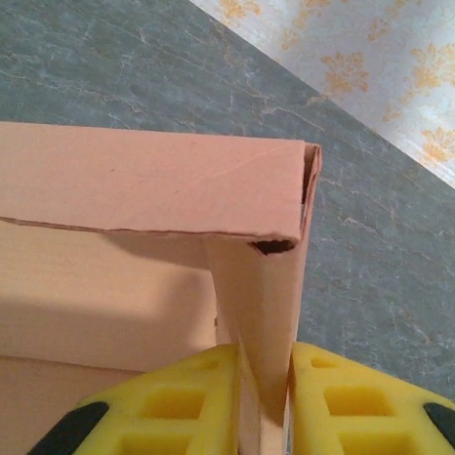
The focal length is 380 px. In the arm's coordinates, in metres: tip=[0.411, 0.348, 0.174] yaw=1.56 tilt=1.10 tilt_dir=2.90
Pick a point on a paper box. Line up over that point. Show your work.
Paper box: pixel (124, 182)
Going straight down, the gripper lands at: (153, 423)
Error right in the image ~ -0.041 m
Error up in the image ~ 0.025 m
Image right, in the arm's axes = (cos(yaw), sin(yaw)) = (cos(1.56), sin(1.56)) = (0.011, 1.000)
Image up, in the arm's axes = (-sin(yaw), cos(yaw)) = (-1.000, 0.011)
Move = error right * image right + error up * image up = -0.041 * (0.011, 1.000) + 0.025 * (-1.000, 0.011) = (-0.025, -0.041) m
New position = tip + move = (0.411, 0.348) + (-0.025, -0.041) = (0.386, 0.307) m
Length of the move = sqrt((-0.025)**2 + (-0.041)**2) = 0.048 m
Lined up already (within 0.02 m)? 0.048 >= 0.02, so no
